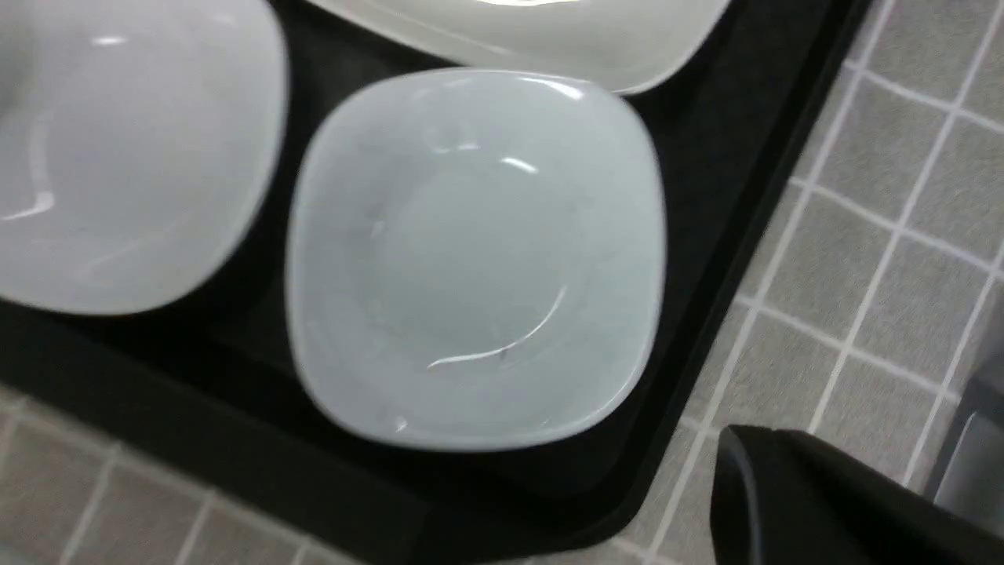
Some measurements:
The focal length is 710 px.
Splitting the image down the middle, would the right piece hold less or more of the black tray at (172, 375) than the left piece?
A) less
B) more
A
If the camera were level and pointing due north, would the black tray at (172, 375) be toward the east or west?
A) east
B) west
B
